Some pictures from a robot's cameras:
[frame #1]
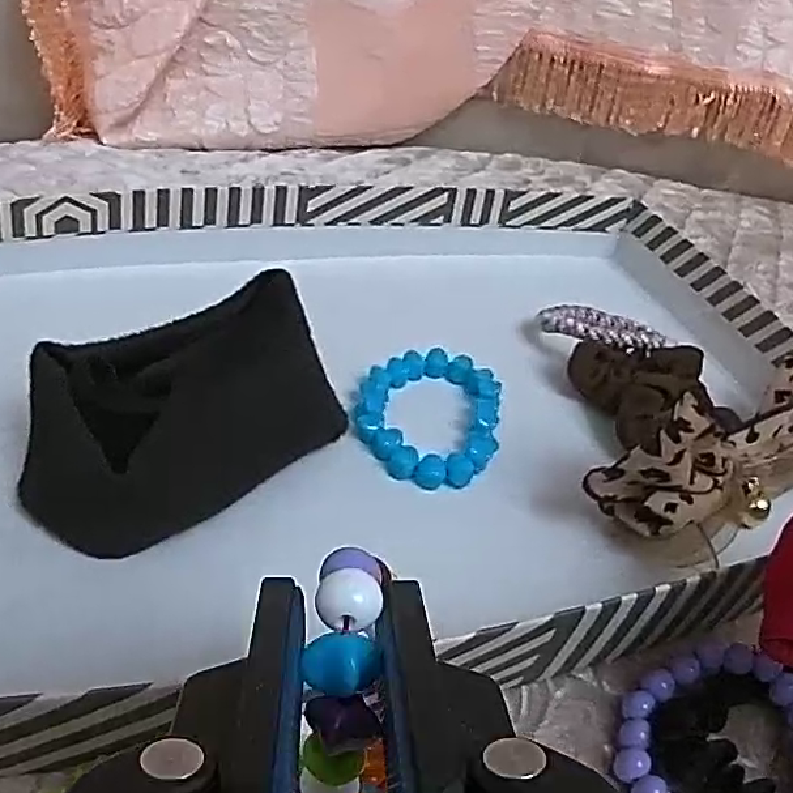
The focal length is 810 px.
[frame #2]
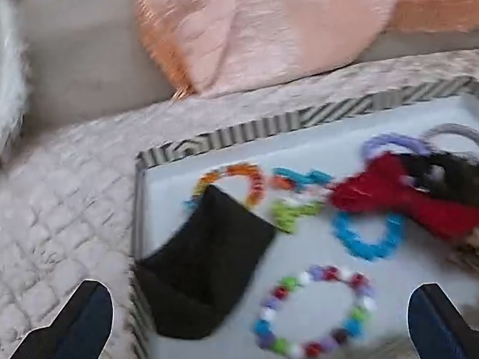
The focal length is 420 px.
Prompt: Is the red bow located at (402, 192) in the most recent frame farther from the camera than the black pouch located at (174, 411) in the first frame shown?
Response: Yes.

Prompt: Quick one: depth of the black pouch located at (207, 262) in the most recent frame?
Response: 0.232m.

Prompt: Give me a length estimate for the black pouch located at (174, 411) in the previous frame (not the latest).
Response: 0.094m.

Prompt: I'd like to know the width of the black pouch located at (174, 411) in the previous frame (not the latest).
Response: 0.056m.

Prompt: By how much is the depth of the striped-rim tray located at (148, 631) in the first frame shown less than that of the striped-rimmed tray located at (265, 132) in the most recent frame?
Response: 0.166m.

